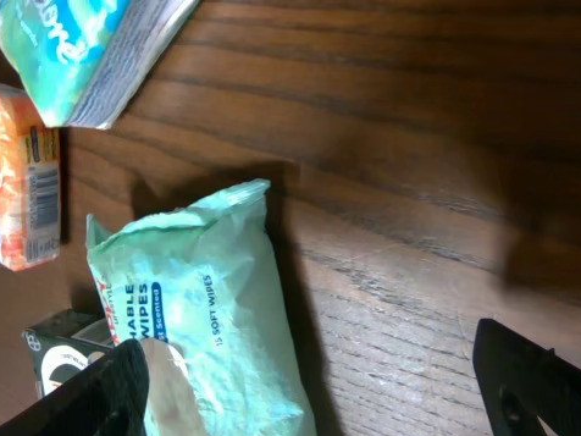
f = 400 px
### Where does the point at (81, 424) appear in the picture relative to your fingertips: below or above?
The point at (81, 424) appears below the fingertips in the picture.

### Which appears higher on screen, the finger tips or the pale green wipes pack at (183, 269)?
In the image, the pale green wipes pack at (183, 269) appears higher than the finger tips.

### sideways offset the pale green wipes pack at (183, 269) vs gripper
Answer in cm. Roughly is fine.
I'd say 3 centimetres to the left.

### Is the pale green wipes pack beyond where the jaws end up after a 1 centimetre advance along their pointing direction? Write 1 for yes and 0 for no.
1

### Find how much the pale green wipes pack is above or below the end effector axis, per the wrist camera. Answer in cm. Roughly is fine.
About 1 centimetre up.

